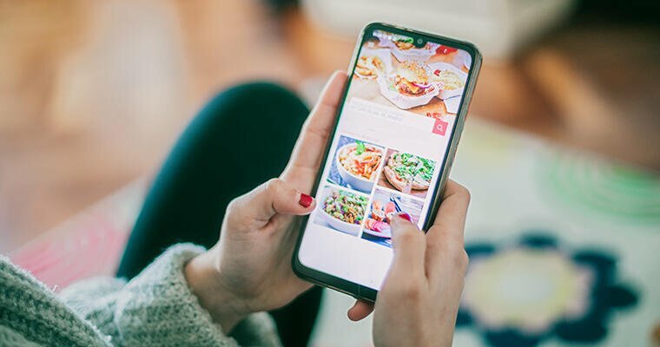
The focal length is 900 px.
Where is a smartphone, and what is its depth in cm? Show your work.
Position in the image: (386, 153)
Endpoints: (331, 285), (432, 36)
Apparent span = sqrt((432 - 331)**2 + (285 - 36)**2) = 269 px
Physical span ~ 15.3 cm
Distance from the camera = focal length * physical span / apparent span = 900 * 15.3 / 269 = 51.2 cm
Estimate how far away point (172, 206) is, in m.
0.56
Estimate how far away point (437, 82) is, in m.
0.50
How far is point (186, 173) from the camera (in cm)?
56.4
